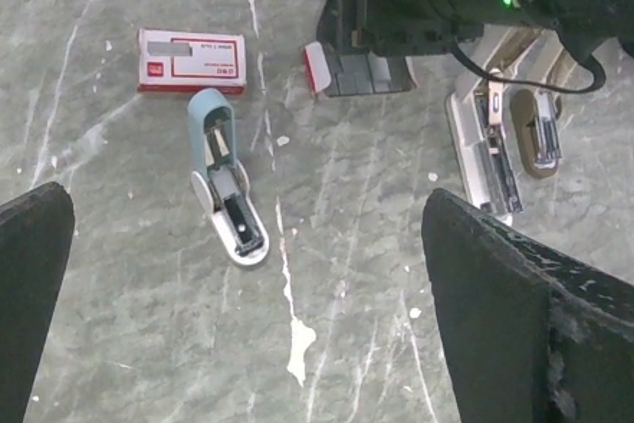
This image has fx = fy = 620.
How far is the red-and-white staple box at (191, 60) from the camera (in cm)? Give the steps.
Physical size ≈ 6.9 cm
Endpoints: (139, 59), (246, 63)
Size in pixels = √((246 - 139)² + (63 - 59)²) = 107 px
Distance = focal length × physical size / size in pixels = 620 × 6.9 / 107 = 40.0 cm
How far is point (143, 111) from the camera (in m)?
0.39
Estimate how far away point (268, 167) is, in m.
0.41
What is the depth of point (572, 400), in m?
0.08
